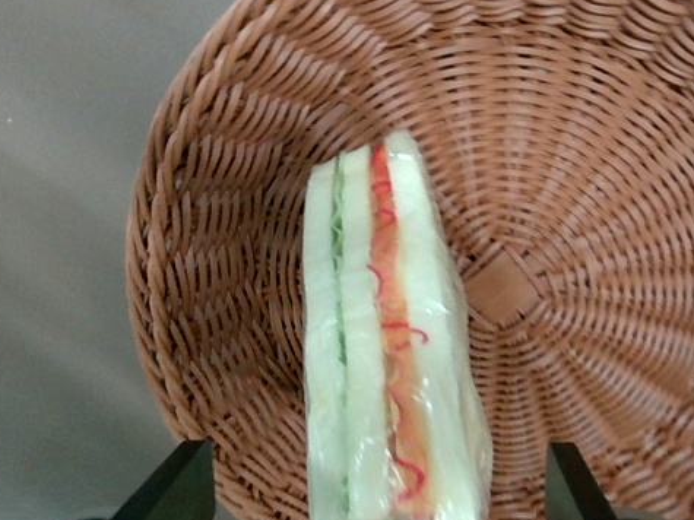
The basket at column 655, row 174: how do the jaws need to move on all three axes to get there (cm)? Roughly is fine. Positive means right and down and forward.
(11, -8, 9)
